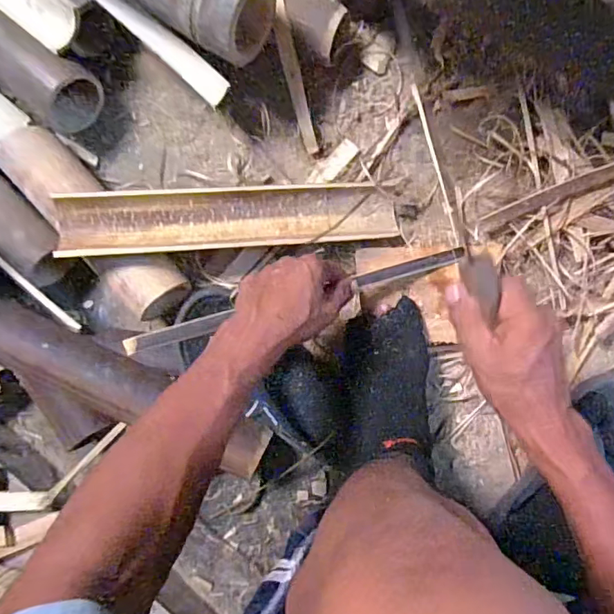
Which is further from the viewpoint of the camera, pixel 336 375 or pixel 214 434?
pixel 336 375

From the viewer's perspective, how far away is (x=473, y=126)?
0.59 meters

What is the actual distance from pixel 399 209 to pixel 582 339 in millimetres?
272

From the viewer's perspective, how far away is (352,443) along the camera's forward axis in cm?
56.8

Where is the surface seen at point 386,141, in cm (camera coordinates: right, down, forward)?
(10.1, -19.7, 61.0)

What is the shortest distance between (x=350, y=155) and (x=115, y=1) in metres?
0.29

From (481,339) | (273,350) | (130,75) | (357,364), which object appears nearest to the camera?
(481,339)

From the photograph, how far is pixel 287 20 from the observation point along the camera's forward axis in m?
0.56

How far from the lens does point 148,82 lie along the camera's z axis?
0.65 m

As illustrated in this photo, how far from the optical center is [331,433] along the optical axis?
58.4cm

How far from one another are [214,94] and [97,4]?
15.9 cm

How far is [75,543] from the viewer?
309mm

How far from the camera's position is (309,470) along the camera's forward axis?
604 mm

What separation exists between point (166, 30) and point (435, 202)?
33.8 centimetres

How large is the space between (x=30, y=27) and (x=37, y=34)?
0.035 feet

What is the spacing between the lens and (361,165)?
597 millimetres

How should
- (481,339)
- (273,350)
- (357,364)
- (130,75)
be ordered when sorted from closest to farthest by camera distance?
(481,339) < (273,350) < (357,364) < (130,75)

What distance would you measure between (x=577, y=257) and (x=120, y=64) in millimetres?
575

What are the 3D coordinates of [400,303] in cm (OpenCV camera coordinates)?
(11.0, -0.2, 55.6)

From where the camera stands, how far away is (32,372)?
0.59m

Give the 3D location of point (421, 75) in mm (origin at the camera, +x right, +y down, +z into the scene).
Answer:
(141, -270, 596)

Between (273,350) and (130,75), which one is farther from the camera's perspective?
(130,75)

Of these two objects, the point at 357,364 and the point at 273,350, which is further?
the point at 357,364
